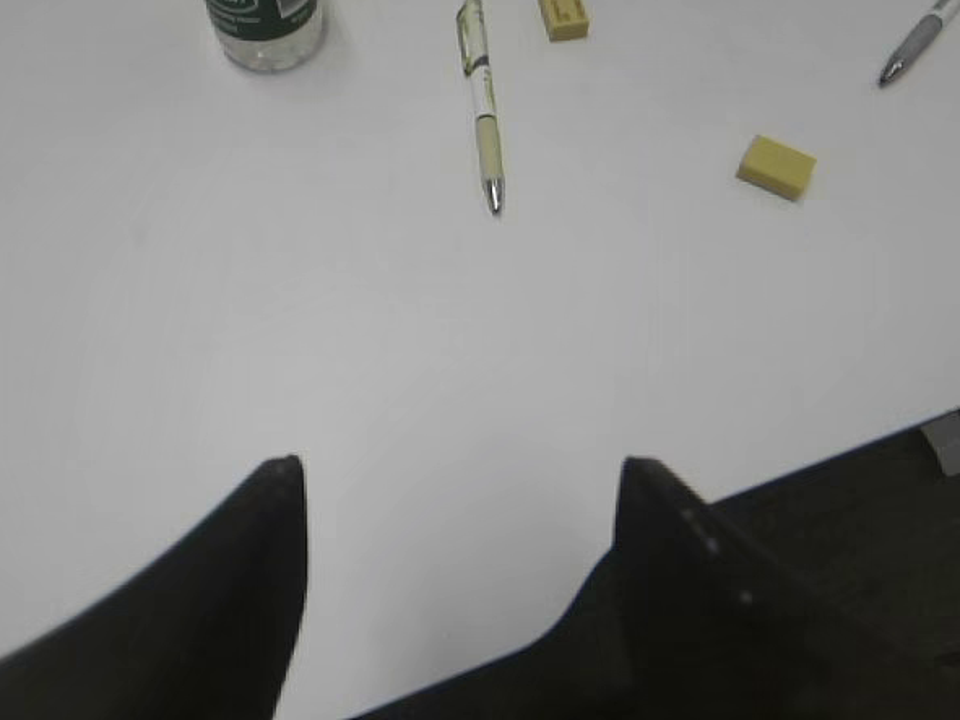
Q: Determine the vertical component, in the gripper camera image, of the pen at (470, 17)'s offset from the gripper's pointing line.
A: 6.0 centimetres up
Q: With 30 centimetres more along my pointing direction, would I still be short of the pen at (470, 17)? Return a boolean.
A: true
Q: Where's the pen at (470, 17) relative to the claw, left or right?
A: right
